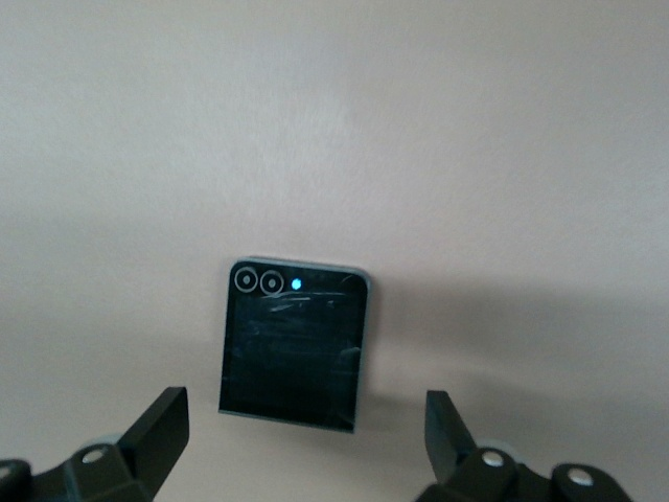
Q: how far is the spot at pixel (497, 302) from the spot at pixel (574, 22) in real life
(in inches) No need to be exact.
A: 5 in.
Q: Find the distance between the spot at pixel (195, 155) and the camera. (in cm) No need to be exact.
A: 22 cm.
